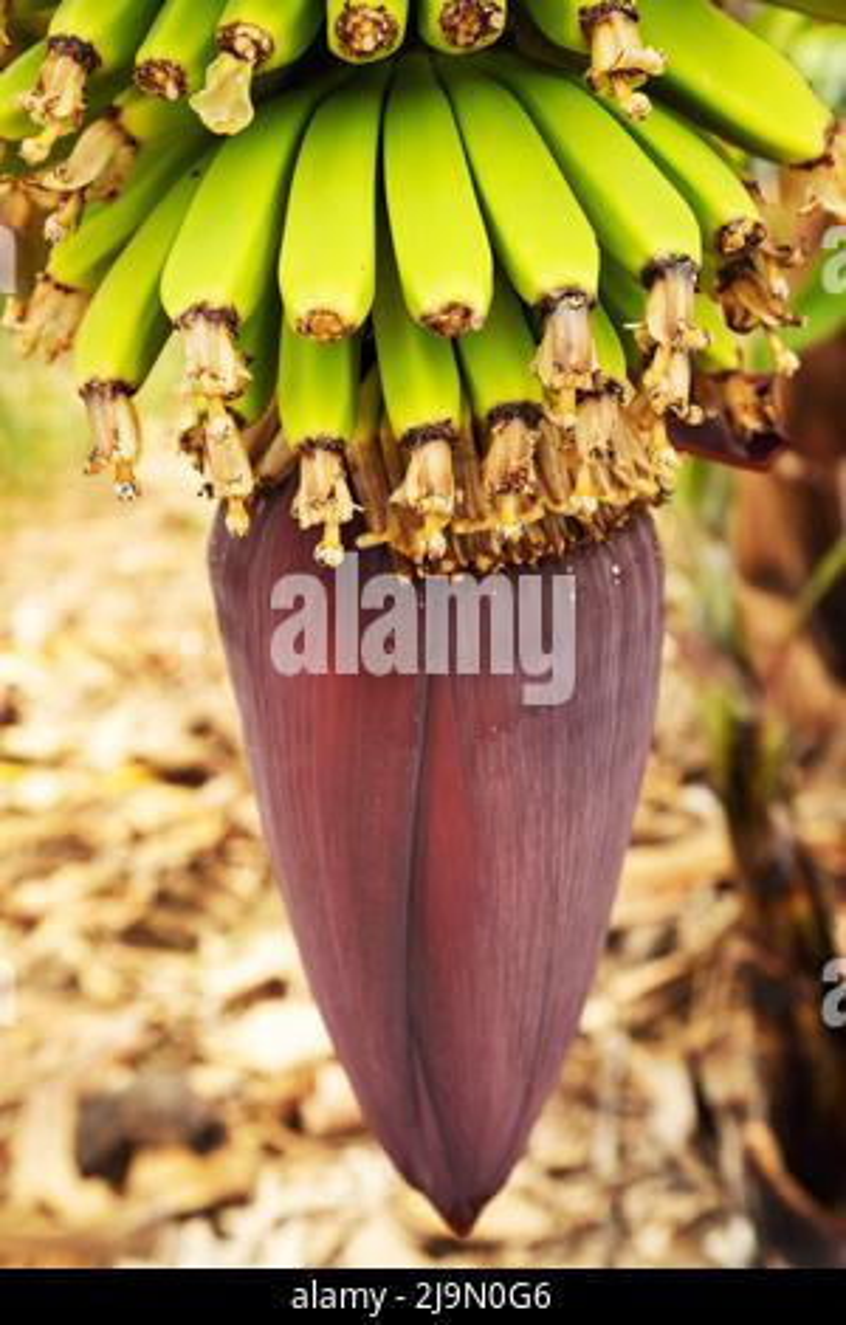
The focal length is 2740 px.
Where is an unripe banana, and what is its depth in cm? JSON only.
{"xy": [618, 201], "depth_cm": 74.8}
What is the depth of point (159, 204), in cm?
80.0
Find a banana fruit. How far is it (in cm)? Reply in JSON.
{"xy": [432, 207], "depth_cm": 74.6}
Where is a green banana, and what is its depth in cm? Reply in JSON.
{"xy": [531, 226], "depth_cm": 74.1}
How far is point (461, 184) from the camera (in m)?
0.755
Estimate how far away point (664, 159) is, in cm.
77.4
